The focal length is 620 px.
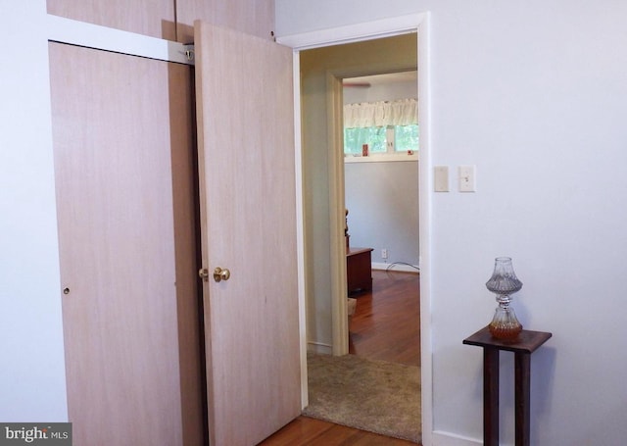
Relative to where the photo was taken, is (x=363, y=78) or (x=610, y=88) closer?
(x=610, y=88)

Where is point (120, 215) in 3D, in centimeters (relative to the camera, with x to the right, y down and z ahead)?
(-73, -3, 235)

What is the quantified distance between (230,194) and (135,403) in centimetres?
91

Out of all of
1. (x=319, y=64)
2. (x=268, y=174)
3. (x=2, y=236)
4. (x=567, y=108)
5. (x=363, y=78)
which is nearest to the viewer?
(x=2, y=236)

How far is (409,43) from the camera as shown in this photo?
13.1 feet

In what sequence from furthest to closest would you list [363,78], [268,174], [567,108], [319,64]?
[363,78] → [319,64] → [268,174] → [567,108]

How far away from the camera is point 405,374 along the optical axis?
12.3 ft

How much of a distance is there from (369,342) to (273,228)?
6.11ft

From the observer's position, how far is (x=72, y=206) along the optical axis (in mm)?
2182

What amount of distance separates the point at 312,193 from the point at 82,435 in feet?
7.64

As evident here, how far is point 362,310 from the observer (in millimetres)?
5496

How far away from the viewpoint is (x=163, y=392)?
8.34 ft

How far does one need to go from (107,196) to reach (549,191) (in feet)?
5.54

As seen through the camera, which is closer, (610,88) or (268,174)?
(610,88)

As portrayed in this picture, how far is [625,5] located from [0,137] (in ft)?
7.12

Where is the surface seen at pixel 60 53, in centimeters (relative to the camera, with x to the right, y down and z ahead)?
(-87, -58, 213)

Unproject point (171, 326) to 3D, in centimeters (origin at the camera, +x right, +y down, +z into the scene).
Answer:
(-59, 43, 258)

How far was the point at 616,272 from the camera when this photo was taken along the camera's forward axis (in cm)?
230

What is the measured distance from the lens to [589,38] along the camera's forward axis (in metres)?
2.29

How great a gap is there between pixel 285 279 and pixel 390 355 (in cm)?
145

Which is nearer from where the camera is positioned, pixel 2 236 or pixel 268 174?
pixel 2 236

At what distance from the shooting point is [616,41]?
7.36ft

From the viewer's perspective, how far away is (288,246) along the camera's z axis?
3.03m
